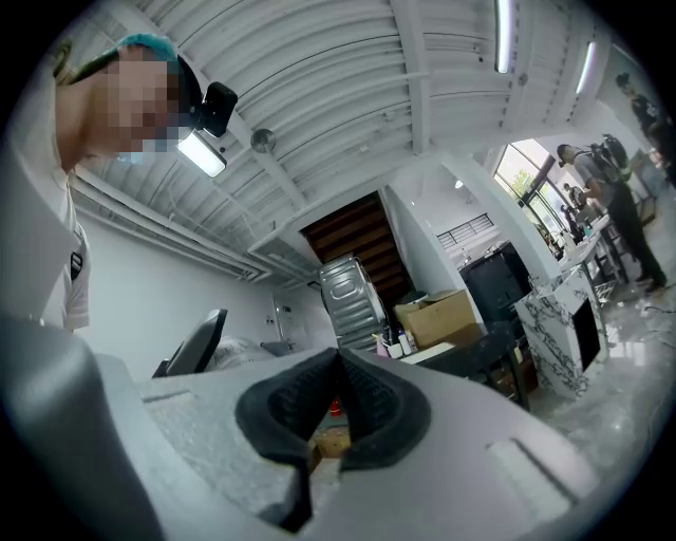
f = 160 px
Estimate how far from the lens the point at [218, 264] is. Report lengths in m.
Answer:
2.08 m
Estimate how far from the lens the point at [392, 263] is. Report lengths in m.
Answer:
2.88 m
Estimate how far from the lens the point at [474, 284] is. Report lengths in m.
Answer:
1.38 m
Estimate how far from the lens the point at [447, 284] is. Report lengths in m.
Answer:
1.52 m
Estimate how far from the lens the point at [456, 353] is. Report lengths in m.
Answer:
0.66 m
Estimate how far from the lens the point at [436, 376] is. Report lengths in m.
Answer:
0.07 m
